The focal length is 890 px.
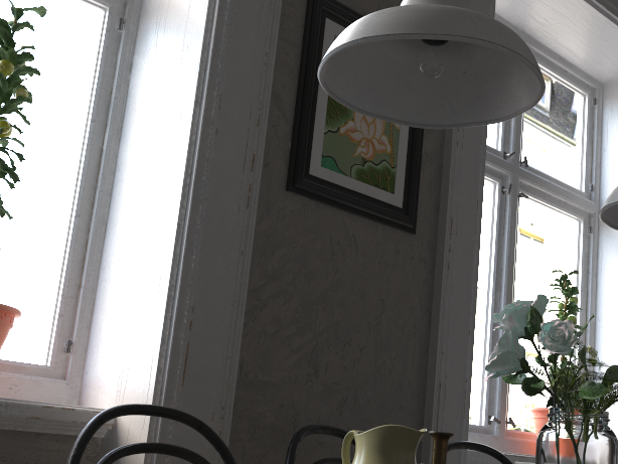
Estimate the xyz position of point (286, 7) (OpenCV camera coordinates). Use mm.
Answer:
(-62, -634, 2559)

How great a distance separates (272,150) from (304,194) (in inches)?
6.0

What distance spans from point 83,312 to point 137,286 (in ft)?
0.76

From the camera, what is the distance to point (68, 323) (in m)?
2.44

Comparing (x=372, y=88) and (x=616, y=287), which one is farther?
(x=616, y=287)

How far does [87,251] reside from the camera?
250cm

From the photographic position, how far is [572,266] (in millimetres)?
10450

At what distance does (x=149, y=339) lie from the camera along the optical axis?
7.24 ft

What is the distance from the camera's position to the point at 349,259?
2603mm

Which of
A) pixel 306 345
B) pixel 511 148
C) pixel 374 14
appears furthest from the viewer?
pixel 511 148

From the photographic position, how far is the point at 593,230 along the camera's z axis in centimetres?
419

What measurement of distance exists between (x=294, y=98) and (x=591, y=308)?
221 cm

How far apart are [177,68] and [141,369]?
0.80 metres

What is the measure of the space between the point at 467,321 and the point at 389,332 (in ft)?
1.12

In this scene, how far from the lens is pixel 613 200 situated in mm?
1998

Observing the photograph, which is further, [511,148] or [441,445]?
[511,148]

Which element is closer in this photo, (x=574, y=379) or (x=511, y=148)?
(x=574, y=379)

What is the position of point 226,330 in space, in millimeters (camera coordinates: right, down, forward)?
(-205, 248, 2258)

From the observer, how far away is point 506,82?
1.56 meters

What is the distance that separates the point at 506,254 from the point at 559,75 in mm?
1027

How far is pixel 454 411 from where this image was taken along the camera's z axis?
9.14 feet

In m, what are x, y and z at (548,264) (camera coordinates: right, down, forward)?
(2.76, 0.37, 10.12)

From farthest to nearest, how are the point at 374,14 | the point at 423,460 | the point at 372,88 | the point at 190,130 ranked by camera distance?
the point at 423,460 > the point at 190,130 > the point at 372,88 > the point at 374,14
